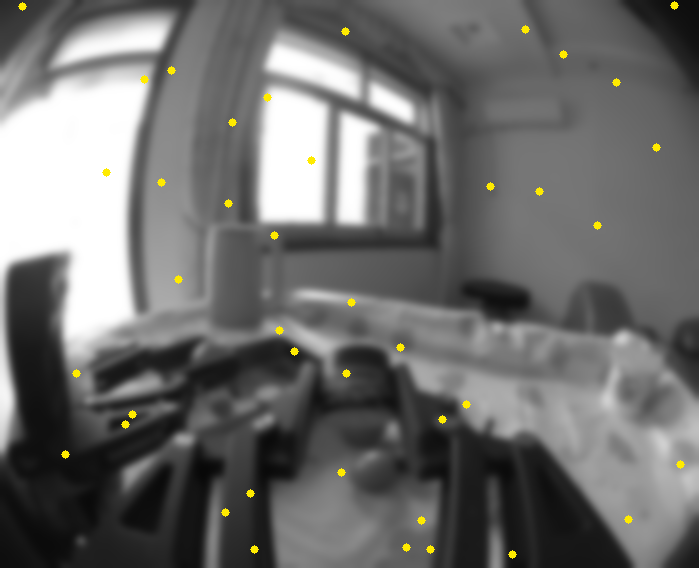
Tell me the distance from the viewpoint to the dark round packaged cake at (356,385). 10.1 centimetres
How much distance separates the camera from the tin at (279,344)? 39.8 centimetres
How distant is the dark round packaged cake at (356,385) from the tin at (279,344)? 31.9 centimetres
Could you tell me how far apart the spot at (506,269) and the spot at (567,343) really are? 216.2 centimetres
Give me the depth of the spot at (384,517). 15.7 centimetres
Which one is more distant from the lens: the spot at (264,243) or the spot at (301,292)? the spot at (301,292)
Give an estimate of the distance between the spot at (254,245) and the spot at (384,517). 51.4 centimetres
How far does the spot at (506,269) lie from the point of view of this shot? 219.6 centimetres
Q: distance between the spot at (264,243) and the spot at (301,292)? 15.7 centimetres
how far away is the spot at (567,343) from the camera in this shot 35.0 centimetres
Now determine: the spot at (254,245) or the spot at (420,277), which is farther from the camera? the spot at (420,277)
